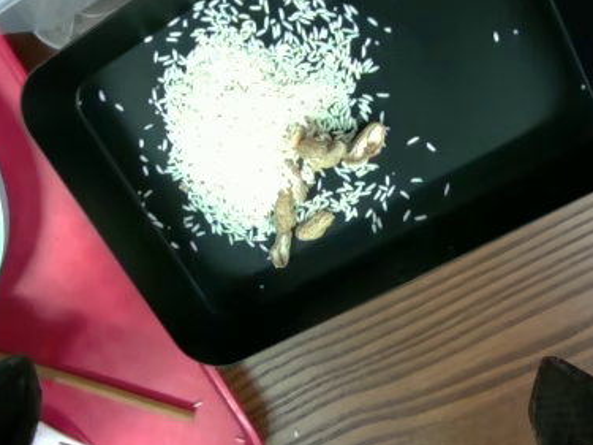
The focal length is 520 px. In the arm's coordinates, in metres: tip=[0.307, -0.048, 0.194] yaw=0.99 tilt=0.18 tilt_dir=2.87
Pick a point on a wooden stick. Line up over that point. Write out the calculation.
Wooden stick: at (125, 398)
Spot straight below the gripper: (306, 166)
Error right in the image ~ -0.121 m
Error up in the image ~ -0.166 m
Image right, in the arm's axes = (cos(yaw), sin(yaw)) = (cos(0.99), sin(0.99)) = (0.549, 0.836)
Image up, in the arm's axes = (-sin(yaw), cos(yaw)) = (-0.836, 0.549)
Move = error right * image right + error up * image up = -0.121 * (0.549, 0.836) + (-0.166) * (-0.836, 0.549) = (0.072, -0.192) m
Target = tip + move = (0.307, -0.048) + (0.072, -0.192) = (0.379, -0.240) m
Length of the move = sqrt(0.072**2 + (-0.192)**2) = 0.205 m
Lined up to begin with (within 0.02 m)? 0.205 >= 0.02, so no
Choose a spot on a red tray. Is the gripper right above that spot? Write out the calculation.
Red tray: at (65, 314)
Spot straight below the gripper: (306, 166)
Error right in the image ~ -0.157 m
Error up in the image ~ -0.104 m
Image right, in the arm's axes = (cos(yaw), sin(yaw)) = (cos(0.99), sin(0.99)) = (0.549, 0.836)
Image up, in the arm's axes = (-sin(yaw), cos(yaw)) = (-0.836, 0.549)
Move = error right * image right + error up * image up = -0.157 * (0.549, 0.836) + (-0.104) * (-0.836, 0.549) = (0.001, -0.188) m
Target = tip + move = (0.307, -0.048) + (0.001, -0.188) = (0.308, -0.236) m
Length of the move = sqrt(0.001**2 + (-0.188)**2) = 0.188 m
Lined up (within 0.02 m)? 0.188 >= 0.02, so no
